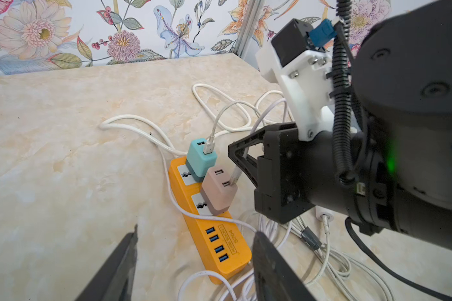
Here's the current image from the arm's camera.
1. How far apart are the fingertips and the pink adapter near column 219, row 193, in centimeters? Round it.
17cm
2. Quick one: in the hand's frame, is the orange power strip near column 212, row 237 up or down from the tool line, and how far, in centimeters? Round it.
14cm down
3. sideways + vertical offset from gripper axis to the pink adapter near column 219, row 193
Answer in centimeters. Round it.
3cm right / 10cm down
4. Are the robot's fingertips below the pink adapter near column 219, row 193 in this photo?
yes
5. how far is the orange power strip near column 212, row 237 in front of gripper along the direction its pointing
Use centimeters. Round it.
10cm
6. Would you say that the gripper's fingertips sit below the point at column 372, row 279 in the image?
no
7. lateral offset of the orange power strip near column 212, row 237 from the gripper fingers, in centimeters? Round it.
2cm right
